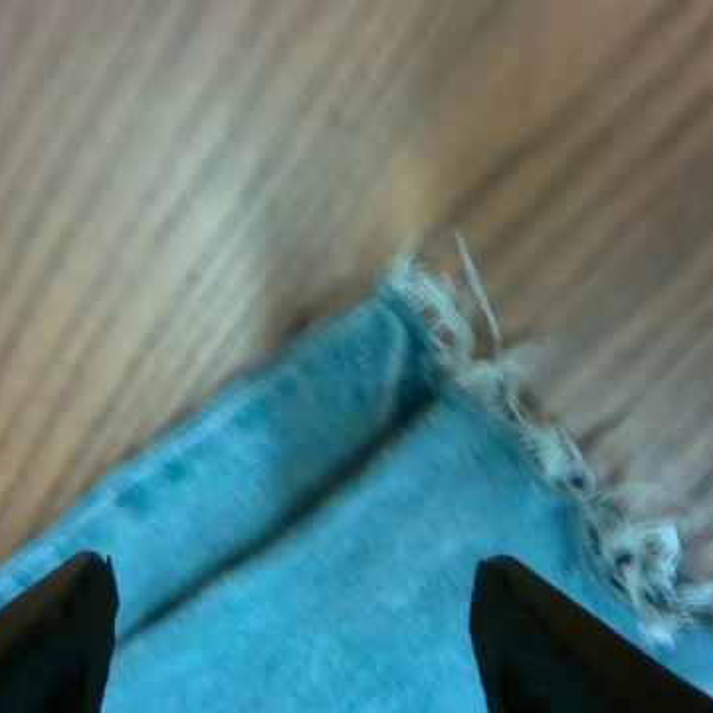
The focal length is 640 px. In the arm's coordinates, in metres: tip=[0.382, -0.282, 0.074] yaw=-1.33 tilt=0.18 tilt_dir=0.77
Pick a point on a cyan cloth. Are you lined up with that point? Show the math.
Cyan cloth: pixel (300, 525)
Where the gripper would land: (318, 406)
Offset right in the picture ≈ -0.005 m
Offset up in the picture ≈ -0.036 m
Picture right, in the arm's axes = (cos(yaw), sin(yaw)) = (cos(-1.33), sin(-1.33)) = (0.238, -0.971)
Picture up, in the arm's axes = (-sin(yaw), cos(yaw)) = (0.971, 0.238)
Move = offset right * picture right + offset up * picture up = -0.005 * (0.238, -0.971) + (-0.036) * (0.971, 0.238) = (-0.036, -0.004) m
Goal = tip + move = (0.382, -0.282) + (-0.036, -0.004) = (0.346, -0.286) m
Distance to move = sqrt((-0.036)^2 + (-0.004)^2) = 0.036 m
Lined up (within 0.02 m)? 0.036 >= 0.02, so no
